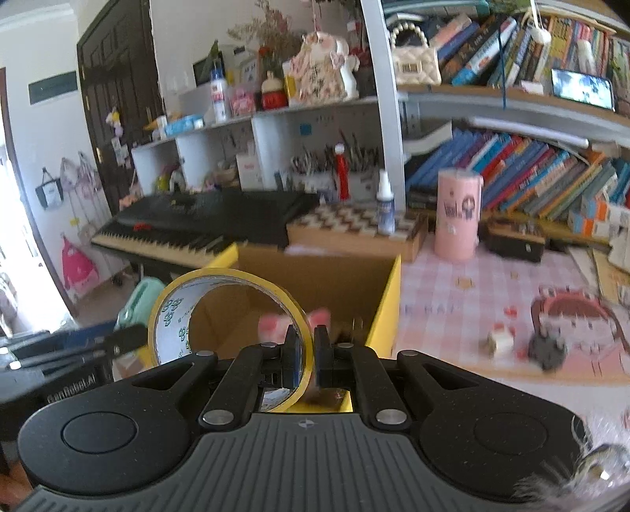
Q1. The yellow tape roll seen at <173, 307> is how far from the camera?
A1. 138 mm

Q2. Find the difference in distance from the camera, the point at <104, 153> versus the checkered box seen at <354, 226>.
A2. 1207 mm

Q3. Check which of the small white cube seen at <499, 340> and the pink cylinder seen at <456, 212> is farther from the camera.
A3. the pink cylinder

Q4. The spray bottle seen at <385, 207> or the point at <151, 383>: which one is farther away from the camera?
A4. the spray bottle seen at <385, 207>

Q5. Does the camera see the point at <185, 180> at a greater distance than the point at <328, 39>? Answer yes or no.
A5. yes

